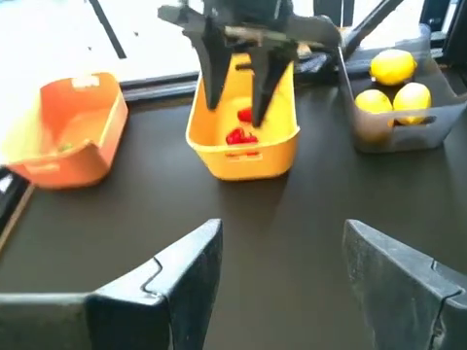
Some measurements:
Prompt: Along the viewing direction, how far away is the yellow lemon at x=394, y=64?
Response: About 0.47 m from the camera.

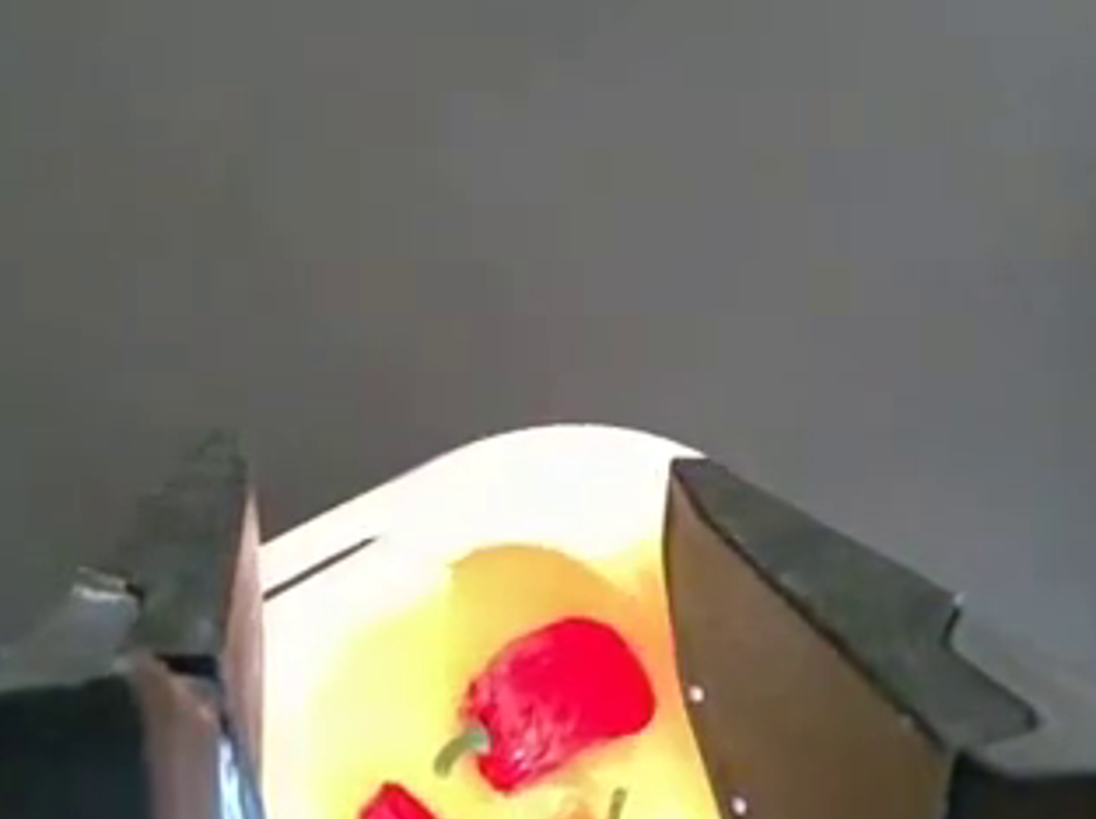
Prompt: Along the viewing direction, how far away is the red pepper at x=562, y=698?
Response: About 0.21 m from the camera.

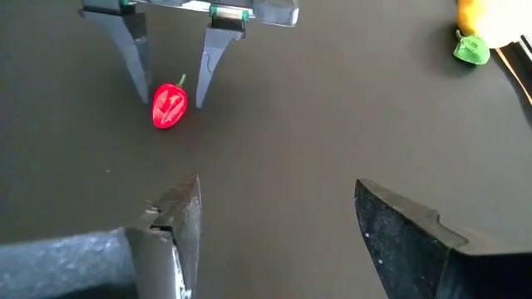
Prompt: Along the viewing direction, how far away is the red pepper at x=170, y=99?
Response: About 0.24 m from the camera.

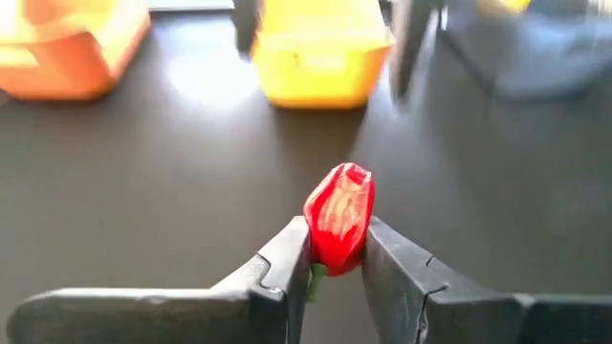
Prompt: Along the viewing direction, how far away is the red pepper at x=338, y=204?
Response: About 0.10 m from the camera.

